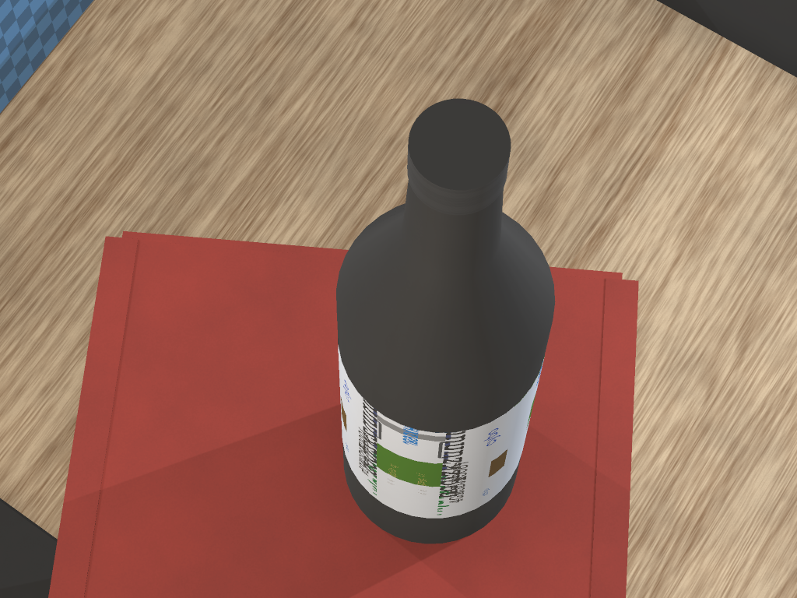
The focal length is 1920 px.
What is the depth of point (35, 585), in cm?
136.5
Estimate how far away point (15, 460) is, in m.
1.413
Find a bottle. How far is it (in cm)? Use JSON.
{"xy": [441, 335], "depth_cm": 62.9}
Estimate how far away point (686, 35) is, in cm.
155.8
